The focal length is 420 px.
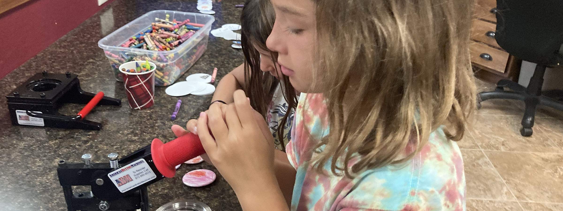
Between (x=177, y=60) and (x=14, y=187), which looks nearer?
(x=14, y=187)

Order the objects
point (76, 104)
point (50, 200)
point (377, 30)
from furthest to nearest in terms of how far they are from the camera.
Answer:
1. point (76, 104)
2. point (50, 200)
3. point (377, 30)

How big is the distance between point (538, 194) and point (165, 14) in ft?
5.47

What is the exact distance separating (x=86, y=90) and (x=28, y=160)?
1.01ft

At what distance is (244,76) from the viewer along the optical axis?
1115mm

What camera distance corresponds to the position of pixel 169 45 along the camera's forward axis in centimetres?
123

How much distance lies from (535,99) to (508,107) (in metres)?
0.25

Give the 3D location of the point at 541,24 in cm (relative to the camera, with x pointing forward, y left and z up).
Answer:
(197, -121, 38)

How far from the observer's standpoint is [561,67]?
8.28 feet

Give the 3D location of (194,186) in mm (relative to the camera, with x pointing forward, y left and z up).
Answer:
(721, 148, -139)

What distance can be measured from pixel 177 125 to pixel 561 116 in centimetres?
241

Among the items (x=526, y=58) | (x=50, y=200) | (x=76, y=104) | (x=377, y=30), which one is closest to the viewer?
(x=377, y=30)

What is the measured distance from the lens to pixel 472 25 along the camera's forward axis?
551mm

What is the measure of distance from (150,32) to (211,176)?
77cm

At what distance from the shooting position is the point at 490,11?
250cm

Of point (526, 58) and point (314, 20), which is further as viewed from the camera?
point (526, 58)

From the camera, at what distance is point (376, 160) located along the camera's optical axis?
53cm

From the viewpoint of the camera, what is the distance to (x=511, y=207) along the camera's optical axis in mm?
1701

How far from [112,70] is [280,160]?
0.59m

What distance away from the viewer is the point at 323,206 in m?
0.64

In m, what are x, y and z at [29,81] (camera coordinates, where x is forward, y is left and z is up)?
(0.95, 0.56, 0.05)

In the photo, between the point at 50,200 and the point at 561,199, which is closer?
the point at 50,200

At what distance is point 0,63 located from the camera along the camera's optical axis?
1.14 metres
